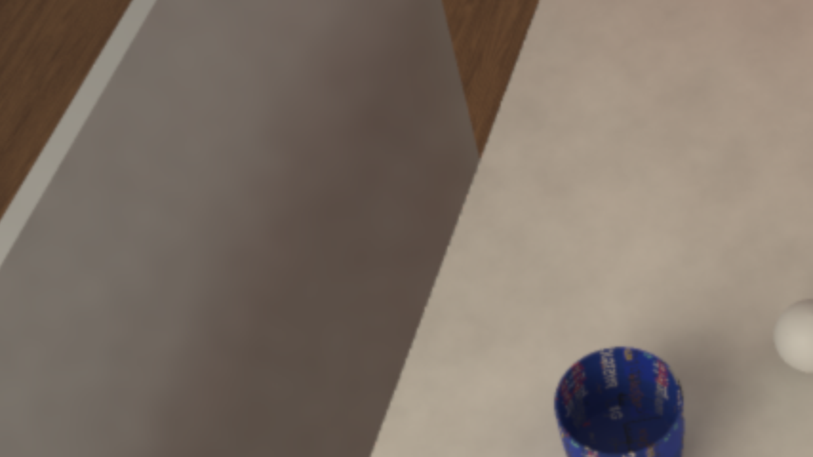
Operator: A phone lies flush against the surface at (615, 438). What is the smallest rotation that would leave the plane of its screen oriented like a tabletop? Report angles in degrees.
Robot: 0
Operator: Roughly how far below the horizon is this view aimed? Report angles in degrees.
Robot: 49
